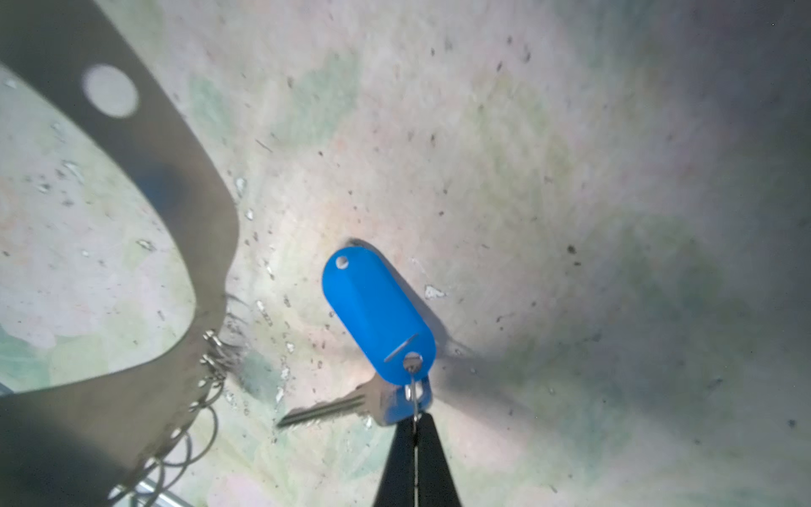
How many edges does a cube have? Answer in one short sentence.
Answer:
A cube has twelve edges.
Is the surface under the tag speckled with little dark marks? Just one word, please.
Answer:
Yes
For the fingers to point straight at the blue tag at x=376, y=315, how much horizontal and vertical travel is needed, in mm?
Answer:
Translate 10 mm left and 31 mm up.
How far does the hand need to go straight ahead to be even with the key at x=334, y=406, in mm?
Answer:
The key at x=334, y=406: 22 mm.
How far forward, along the gripper's axis, is the blue tag at x=376, y=315 from the tips of the jaws, in mm?
Answer:
Approx. 15 mm.
is it lined up with the key at x=334, y=406 within 50 mm or not
True or false?
Answer:
true
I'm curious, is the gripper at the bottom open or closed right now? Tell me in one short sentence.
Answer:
The gripper looks closed, with its tips together.
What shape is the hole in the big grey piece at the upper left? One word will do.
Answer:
Round
